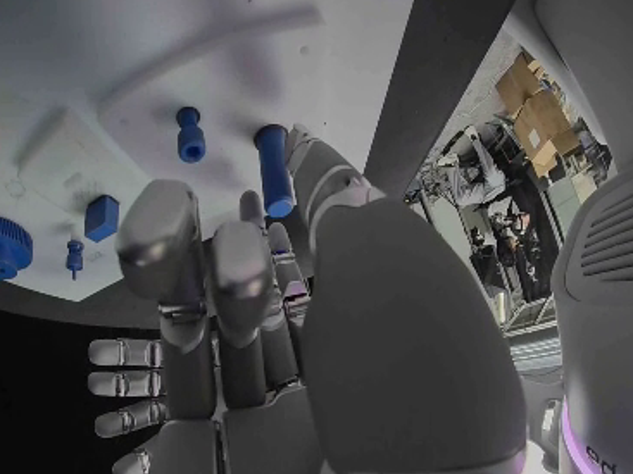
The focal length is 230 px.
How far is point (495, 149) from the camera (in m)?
2.272
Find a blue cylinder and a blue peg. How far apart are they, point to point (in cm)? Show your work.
Blue cylinder: pixel (276, 169), depth: about 11.9 cm
Blue peg: pixel (190, 135), depth: about 8.6 cm
Gap in the image plane: about 3.3 cm
Depth gap = 11.9 - 8.6 = 3.3 cm
Total distance = sqrt(gap in the image plane^2 + depth gap^2) = sqrt(3.3^2 + 3.3^2) = 4.7 cm
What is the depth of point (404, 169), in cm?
27.2
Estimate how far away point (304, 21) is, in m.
0.083
